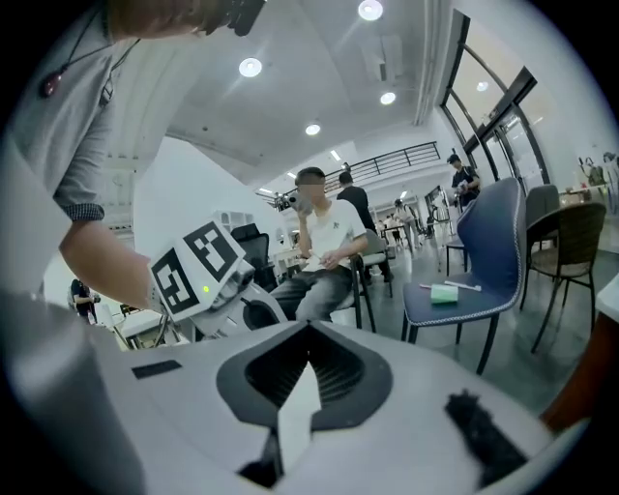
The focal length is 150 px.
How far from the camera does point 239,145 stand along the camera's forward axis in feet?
16.64

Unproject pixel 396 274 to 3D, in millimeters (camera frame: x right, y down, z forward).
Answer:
(1369, 418, 2171)

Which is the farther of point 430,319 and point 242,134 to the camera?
point 242,134

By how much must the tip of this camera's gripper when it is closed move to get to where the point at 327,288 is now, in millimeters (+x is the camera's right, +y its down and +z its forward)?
(73, 122, 514)

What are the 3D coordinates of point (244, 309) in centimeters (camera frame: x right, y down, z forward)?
(-8.2, 7.4, 16.0)

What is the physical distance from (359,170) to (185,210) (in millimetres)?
6090

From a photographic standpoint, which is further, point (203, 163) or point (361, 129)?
point (361, 129)

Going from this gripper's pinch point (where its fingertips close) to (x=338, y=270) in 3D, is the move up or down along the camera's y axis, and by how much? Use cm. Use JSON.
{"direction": "down", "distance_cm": 6.2}

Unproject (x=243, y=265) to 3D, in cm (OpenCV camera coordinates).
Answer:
(-8.2, 2.0, 16.4)

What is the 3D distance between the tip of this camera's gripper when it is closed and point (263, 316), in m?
0.10

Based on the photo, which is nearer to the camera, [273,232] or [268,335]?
[268,335]

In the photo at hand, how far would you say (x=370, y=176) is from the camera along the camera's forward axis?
17.118 ft

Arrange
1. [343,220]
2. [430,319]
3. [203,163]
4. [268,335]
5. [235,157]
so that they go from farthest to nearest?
1. [235,157]
2. [203,163]
3. [343,220]
4. [430,319]
5. [268,335]

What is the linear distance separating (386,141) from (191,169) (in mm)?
6723

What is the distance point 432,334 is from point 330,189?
249.11 inches

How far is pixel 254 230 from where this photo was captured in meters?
1.58

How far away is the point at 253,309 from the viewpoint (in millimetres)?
174

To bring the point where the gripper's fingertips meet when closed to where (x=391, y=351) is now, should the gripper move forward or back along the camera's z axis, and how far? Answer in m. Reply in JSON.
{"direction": "back", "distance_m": 0.042}

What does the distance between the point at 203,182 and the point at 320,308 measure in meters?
3.52

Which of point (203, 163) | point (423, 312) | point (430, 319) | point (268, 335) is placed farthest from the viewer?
point (203, 163)

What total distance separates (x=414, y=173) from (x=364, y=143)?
8.368ft

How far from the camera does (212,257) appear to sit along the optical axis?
127 mm

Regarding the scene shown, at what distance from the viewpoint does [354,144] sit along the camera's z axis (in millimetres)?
5642

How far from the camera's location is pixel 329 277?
2.251ft

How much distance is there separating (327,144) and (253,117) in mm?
3351

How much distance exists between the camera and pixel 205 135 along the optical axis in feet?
12.66

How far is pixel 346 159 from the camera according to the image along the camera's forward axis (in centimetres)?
724.1
